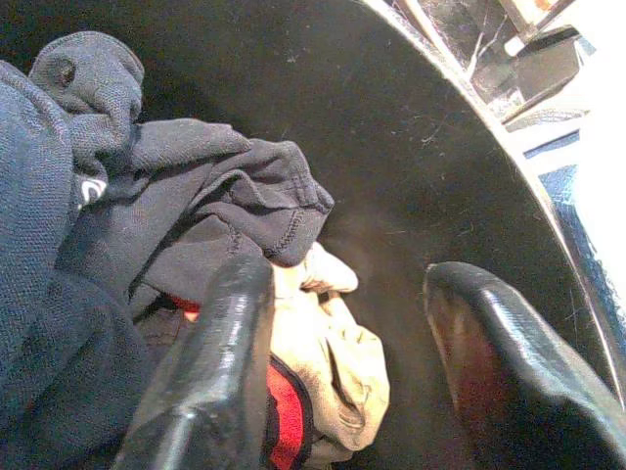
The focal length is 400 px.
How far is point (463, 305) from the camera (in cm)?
7.9
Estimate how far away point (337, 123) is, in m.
0.258
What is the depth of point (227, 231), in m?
0.227
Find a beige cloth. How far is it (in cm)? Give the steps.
Location: (335, 356)
Edge pixels: (302, 263), (355, 449)
Span in the image = √((355 − 302)² + (449 − 263)²) = 193 px
True span ≈ 12.2 cm
Depth = focal length × true span / span in the image = 400 × 12.2 / 193 = 25.3 cm
